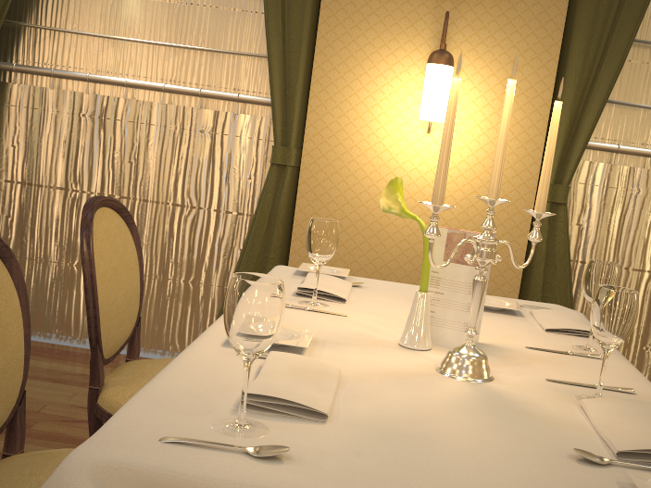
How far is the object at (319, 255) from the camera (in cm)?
216.7
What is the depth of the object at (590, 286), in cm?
206.5
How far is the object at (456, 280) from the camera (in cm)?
190.8
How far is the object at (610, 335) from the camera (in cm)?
160.4
